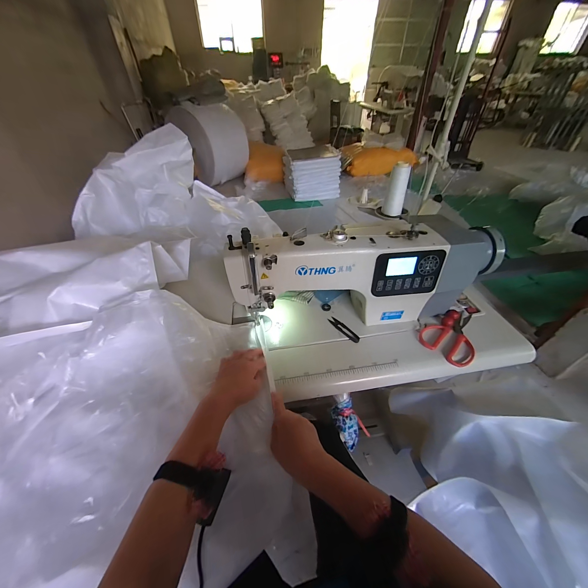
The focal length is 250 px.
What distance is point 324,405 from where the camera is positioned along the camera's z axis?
1.10 metres

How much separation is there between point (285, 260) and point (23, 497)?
579 mm

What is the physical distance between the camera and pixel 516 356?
0.59 metres

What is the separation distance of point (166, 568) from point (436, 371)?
0.55 meters

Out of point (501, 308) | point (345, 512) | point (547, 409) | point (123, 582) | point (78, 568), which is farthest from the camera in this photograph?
point (501, 308)

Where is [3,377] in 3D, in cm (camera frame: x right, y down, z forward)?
(-53.5, 15.3, 45.9)

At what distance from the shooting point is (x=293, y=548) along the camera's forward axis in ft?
2.98

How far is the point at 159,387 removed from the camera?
494mm

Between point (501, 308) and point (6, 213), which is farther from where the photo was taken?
point (501, 308)

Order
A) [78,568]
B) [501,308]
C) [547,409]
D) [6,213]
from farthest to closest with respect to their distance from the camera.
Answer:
[501,308] > [6,213] > [547,409] > [78,568]

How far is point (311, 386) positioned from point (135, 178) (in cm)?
126.3

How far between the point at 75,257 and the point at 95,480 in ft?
2.04

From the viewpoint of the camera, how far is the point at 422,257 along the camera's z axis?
0.52 meters

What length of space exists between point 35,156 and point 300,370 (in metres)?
2.20

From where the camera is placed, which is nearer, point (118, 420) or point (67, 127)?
point (118, 420)

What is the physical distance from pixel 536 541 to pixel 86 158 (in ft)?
9.90

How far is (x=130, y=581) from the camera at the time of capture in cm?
25.3

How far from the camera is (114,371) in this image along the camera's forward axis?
0.50 metres

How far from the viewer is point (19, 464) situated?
427mm

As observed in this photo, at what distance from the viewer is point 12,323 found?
511 mm

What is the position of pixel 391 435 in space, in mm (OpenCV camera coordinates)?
(443, 639, 1130)

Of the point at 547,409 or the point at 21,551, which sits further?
the point at 547,409

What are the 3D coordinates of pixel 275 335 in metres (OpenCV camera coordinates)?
(-0.048, 0.108, 0.641)
